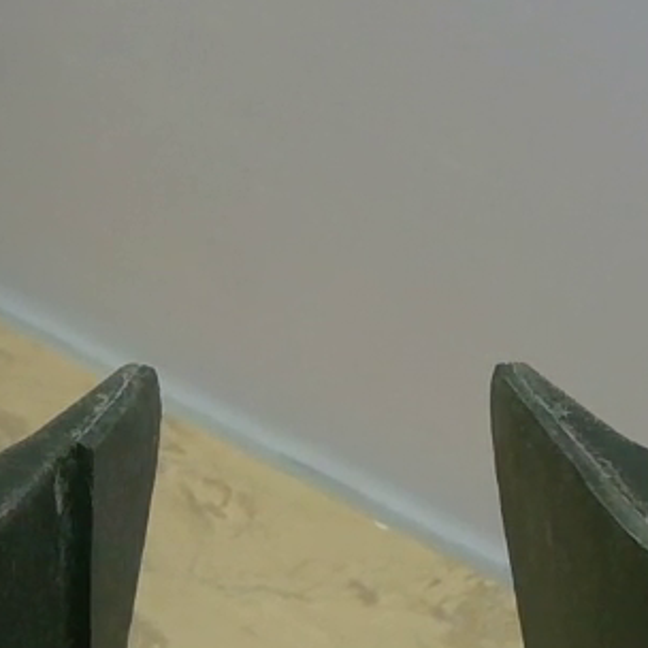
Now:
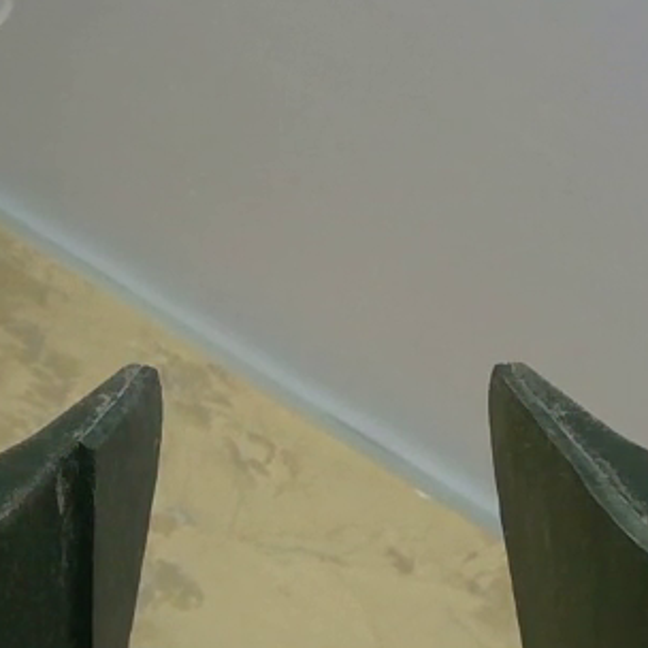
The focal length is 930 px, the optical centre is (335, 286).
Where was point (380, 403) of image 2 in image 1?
[333, 440]
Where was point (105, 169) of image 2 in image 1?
[44, 229]
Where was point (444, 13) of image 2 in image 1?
[361, 51]
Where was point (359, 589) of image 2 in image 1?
[324, 623]
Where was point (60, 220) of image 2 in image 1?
[2, 284]
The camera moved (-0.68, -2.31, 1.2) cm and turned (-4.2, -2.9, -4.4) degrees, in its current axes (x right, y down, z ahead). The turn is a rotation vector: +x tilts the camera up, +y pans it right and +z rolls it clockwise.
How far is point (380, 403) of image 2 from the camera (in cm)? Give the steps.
In image 1: (333, 440)
Lens distortion: small
With the camera's turn undone = (333, 440) rotated by (4.2, 2.9, 4.4) degrees = (371, 372)
Disparity in y = 372 − 403 = -31 px
Pixels from centre = 372 − 286 = 86 px
Depth = (focal length × move down − pixels from centre × move ahead) ÷ disparity = (930 × (-2.31) − 86 × 1.2) ÷ (-31) = (-2148.3 − 103.2) ÷ (-31) = -2251.5 ÷ (-31) = 72.6 cm
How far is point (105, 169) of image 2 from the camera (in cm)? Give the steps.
In image 1: (44, 229)
Lens distortion: small
With the camera's turn undone = (44, 229) rotated by (4.2, 2.9, 4.4) degrees = (101, 141)
Disparity in y = 141 − 169 = -28 px
Pixels from centre = 141 − 286 = -145 px
Depth = (focal length × move down − pixels from centre × move ahead) ÷ disparity = (930 × (-2.31) − (-145) × 1.2) ÷ (-28) = (-2148.3 − (-174)) ÷ (-28) = -1974.3 ÷ (-28) = 70.5 cm
